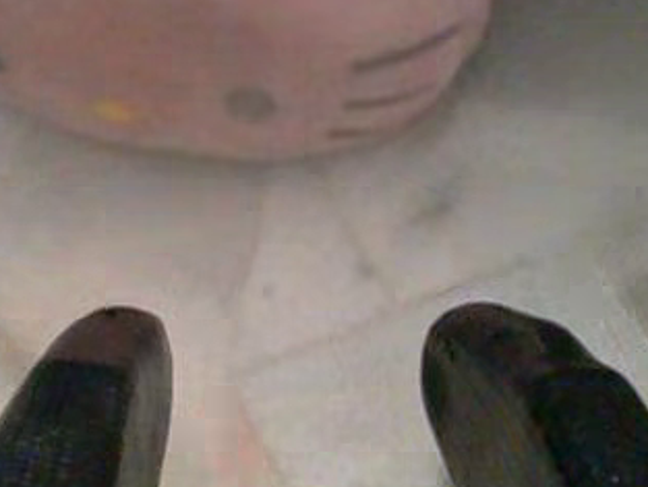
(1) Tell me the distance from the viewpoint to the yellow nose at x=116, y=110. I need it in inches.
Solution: 21.6 in
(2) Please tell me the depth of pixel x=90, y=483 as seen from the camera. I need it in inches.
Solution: 2.4 in
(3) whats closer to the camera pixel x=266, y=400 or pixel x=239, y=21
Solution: pixel x=239, y=21
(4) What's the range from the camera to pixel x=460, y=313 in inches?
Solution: 3.9 in
